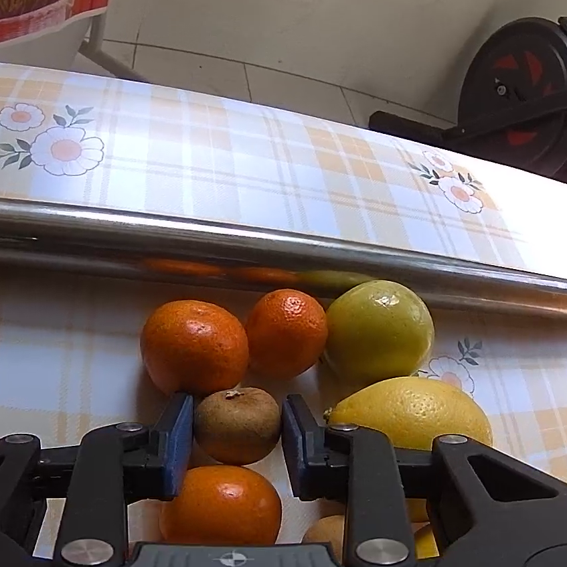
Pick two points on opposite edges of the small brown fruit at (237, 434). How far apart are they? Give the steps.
Actual size ≈ 2.4 cm
Opposite edges: (237, 387), (237, 465)
Size in the image = 465 - 387 = 78 px
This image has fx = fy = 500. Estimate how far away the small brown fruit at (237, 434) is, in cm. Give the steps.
Depth = focal length * actual size / size in the image = 500 * 2.4 / 78 = 15.4 cm
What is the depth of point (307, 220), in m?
0.27
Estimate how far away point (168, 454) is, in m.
0.11
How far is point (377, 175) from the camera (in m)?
0.31
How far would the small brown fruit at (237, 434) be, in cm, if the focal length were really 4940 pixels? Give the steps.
Depth = focal length * actual size / size in the image = 4940 * 2.4 / 78 = 152.0 cm
